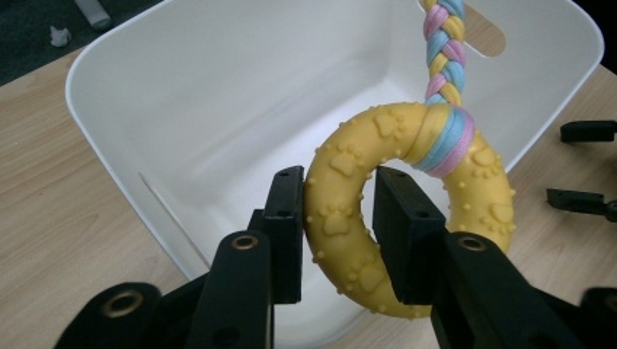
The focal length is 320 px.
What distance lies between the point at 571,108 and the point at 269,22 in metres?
0.35

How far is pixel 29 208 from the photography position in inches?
10.61

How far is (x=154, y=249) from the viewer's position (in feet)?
0.87

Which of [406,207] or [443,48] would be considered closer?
[406,207]

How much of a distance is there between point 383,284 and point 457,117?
5.0cm

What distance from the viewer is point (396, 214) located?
8.0 cm

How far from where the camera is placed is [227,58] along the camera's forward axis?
226 mm

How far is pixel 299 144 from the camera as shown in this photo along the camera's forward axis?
305 mm

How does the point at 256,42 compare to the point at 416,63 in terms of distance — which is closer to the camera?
the point at 256,42

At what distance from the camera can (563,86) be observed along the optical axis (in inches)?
7.64

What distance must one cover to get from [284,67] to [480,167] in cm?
22.7

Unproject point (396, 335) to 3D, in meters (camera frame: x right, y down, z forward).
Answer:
(0.071, 0.129, 0.253)

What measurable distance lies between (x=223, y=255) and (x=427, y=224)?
46 millimetres

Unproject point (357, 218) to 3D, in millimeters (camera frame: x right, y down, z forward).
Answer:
(13, 12, 86)

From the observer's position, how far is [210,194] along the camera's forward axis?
27.8cm

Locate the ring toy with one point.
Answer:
(338, 214)

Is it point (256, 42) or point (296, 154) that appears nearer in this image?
point (256, 42)

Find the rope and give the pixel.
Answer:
(440,44)

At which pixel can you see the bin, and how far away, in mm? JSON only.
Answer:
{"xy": [220, 95], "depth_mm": 248}

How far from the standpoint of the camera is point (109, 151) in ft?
0.48
